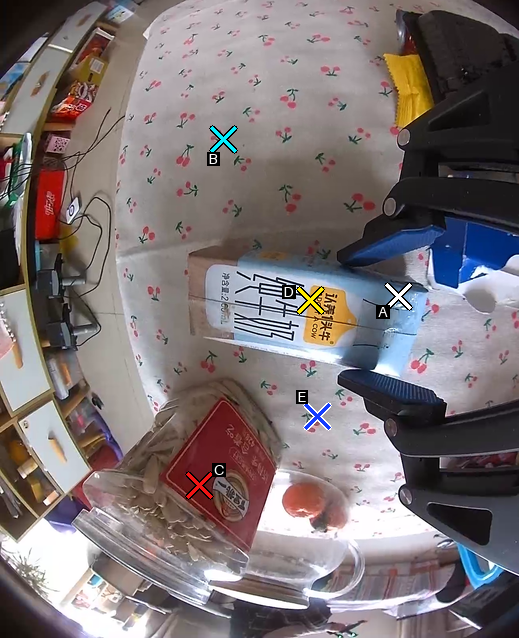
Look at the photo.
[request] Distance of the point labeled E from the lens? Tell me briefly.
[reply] I'd estimate 16.7 centimetres.
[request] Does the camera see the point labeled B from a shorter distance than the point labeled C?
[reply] no
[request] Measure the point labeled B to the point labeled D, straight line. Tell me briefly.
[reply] ~12.7 centimetres
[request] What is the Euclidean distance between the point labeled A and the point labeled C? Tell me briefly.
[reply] Close to 12.7 centimetres.
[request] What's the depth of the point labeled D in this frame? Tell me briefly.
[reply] I'd say 10.5 centimetres.
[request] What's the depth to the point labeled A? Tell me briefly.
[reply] Roughly 9.8 centimetres.
